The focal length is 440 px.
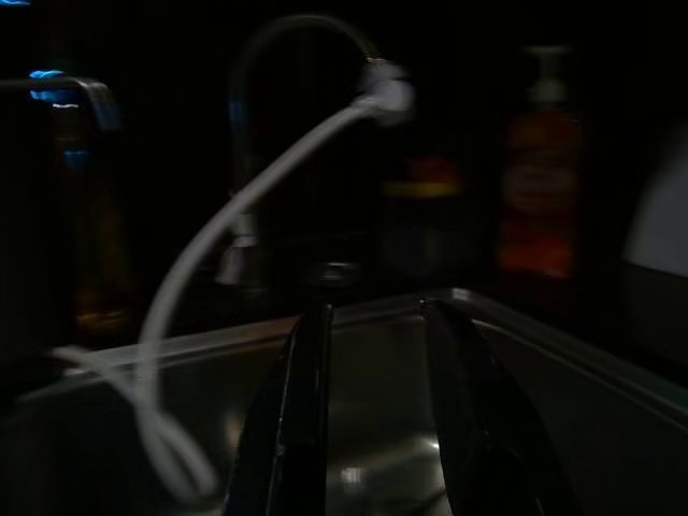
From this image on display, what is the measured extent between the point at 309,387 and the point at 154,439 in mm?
298

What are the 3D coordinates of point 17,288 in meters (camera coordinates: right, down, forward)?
(-0.291, 0.037, 0.380)

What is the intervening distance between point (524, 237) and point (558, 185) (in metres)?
0.076

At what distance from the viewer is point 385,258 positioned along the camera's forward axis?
628 millimetres

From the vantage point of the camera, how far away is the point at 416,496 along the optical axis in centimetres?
50.4

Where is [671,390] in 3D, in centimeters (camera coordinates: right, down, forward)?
(26.2, 11.6, 34.2)

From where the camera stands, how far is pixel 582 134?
51.4 centimetres

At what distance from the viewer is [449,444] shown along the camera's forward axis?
0.076 meters

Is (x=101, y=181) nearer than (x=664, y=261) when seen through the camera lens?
Yes

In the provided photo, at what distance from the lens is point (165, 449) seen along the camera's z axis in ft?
1.037

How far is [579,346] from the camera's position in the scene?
1.385ft

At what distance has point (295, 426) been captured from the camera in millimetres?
65

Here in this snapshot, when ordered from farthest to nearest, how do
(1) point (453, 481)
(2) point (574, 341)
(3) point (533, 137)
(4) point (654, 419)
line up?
(3) point (533, 137) → (2) point (574, 341) → (4) point (654, 419) → (1) point (453, 481)

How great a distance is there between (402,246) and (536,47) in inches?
11.66

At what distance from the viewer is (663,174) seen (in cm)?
57.9

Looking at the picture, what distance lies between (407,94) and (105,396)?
41.8 centimetres

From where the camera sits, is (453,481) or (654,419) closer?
(453,481)

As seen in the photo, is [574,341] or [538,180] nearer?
[574,341]

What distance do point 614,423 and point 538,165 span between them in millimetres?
302

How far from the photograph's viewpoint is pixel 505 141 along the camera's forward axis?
555mm

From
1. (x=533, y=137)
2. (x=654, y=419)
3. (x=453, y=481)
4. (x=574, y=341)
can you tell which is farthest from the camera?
(x=533, y=137)

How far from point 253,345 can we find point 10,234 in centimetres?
24.7

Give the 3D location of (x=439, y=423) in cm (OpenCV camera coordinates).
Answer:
(1.9, 3.5, 8.6)
